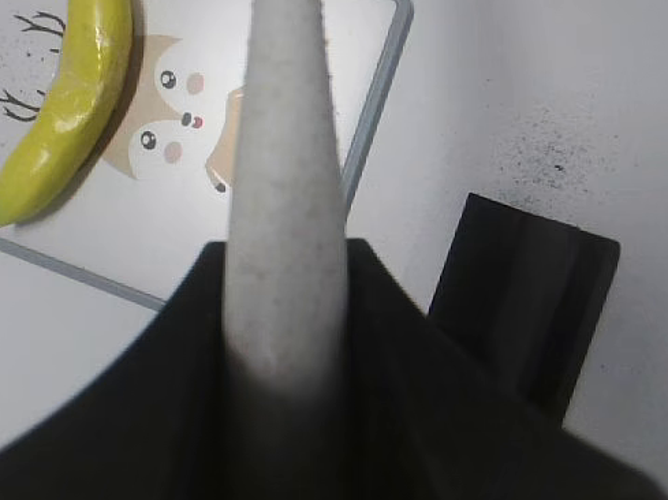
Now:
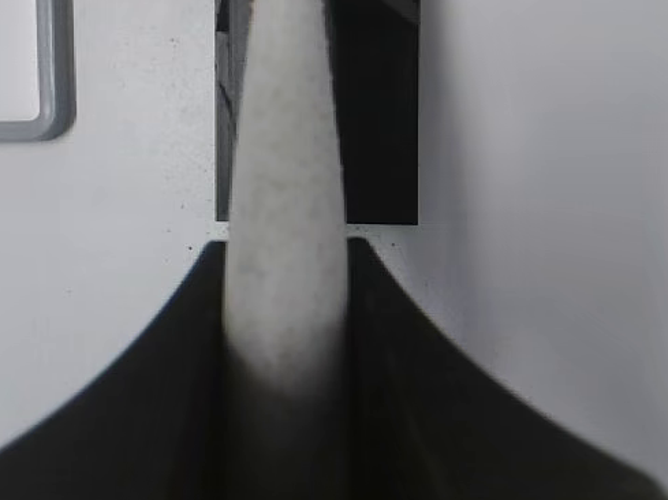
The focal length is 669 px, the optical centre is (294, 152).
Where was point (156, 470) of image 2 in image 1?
on the gripper
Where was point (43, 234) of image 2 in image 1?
hidden
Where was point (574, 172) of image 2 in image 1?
out of view
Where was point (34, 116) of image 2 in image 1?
hidden
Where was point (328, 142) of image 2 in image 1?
moved
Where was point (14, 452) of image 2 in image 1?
on the gripper
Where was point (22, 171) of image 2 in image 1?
hidden
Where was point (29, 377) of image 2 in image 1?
out of view
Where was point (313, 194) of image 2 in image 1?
moved
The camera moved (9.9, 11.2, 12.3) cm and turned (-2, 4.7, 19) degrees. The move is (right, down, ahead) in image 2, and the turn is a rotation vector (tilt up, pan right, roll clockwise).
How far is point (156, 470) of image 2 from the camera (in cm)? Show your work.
Same point in image 1: it moves with the camera, so can't triangulate
Depth ≈ 5.8 cm
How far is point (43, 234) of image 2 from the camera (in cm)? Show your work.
Same point in image 1: hidden, so can't triangulate
Depth ≈ 27.7 cm
